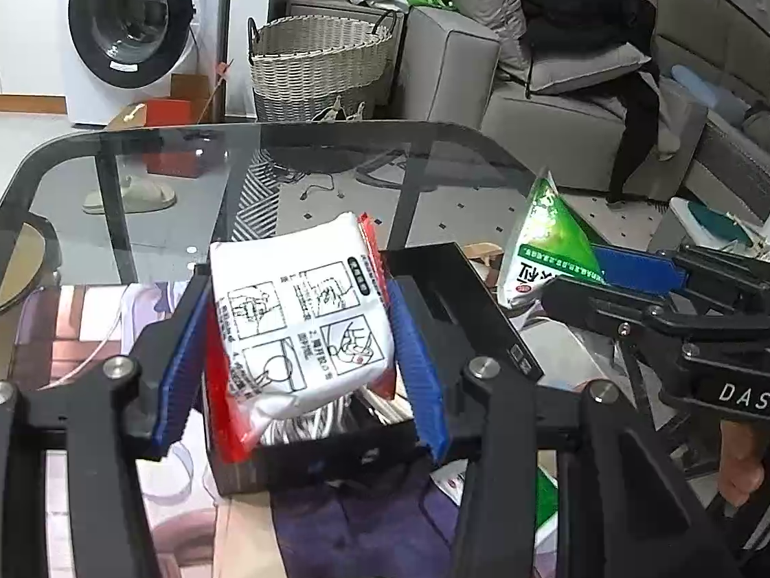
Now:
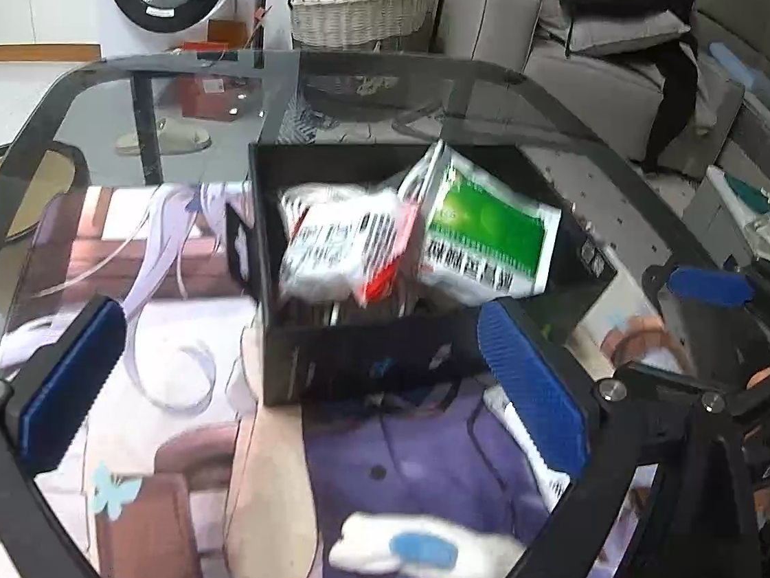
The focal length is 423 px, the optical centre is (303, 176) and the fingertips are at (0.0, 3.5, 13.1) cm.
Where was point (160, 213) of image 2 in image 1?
[131, 313]
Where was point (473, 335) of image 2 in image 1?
[414, 435]
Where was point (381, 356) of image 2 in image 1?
[315, 460]
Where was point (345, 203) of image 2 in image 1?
[290, 310]
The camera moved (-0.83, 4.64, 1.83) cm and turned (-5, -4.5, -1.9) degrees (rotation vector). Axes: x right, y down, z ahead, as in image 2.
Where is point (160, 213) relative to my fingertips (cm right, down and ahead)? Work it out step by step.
In image 1: (131, 313)
Lens distortion: too large to triangulate
Depth by eye ≈ 28.2 cm
Right of the camera ≈ -10.0 cm
Down from the camera ≈ 2.5 cm
Offset = (right, down, depth) − fingertips = (-10.0, 2.5, 28.2) − (0.0, 3.5, 13.1) = (-10.0, -1.0, 15.1) cm
Between the fingers? no
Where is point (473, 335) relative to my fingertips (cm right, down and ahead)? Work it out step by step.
In image 1: (414, 435)
Lens distortion: too large to triangulate
Depth by eye ≈ 16.7 cm
Right of the camera ≈ 7.5 cm
Down from the camera ≈ 7.0 cm
Offset = (right, down, depth) − fingertips = (7.5, 7.0, 16.7) − (0.0, 3.5, 13.1) = (7.5, 3.5, 3.6) cm
Between the fingers? no
